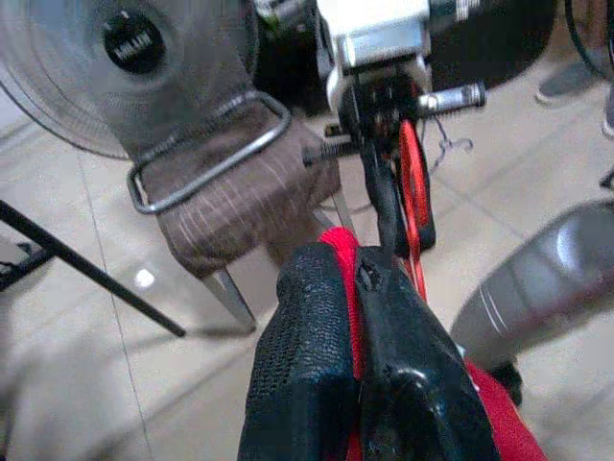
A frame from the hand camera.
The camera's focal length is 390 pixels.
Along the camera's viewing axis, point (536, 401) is 80.4 centimetres out.
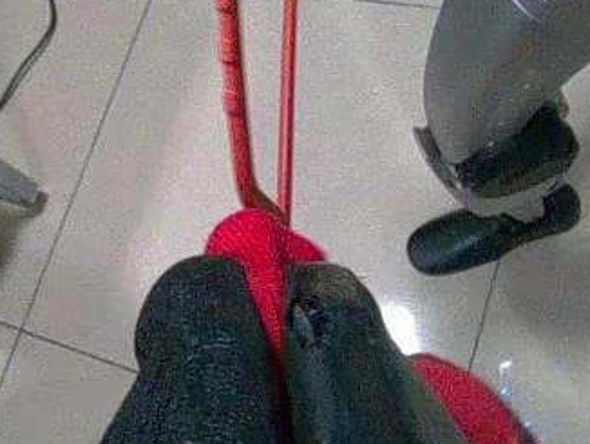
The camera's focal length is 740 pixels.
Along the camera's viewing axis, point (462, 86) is 45.0 centimetres out.
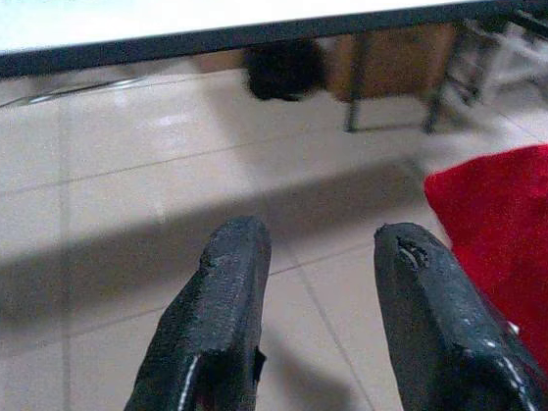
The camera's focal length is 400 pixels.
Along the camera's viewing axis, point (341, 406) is 79.2 centimetres out.
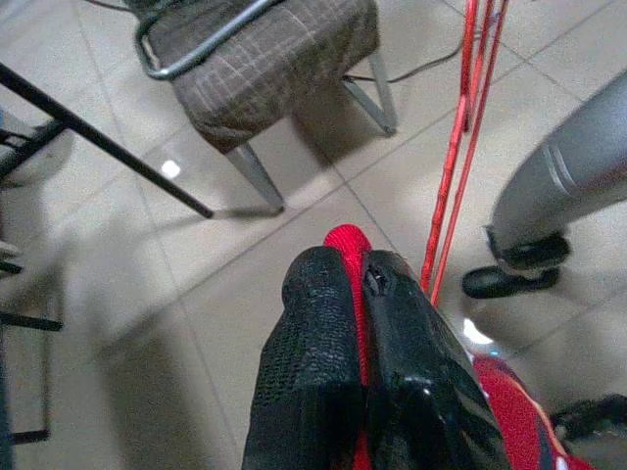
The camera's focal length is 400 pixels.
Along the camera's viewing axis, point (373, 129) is 105.5 centimetres out.
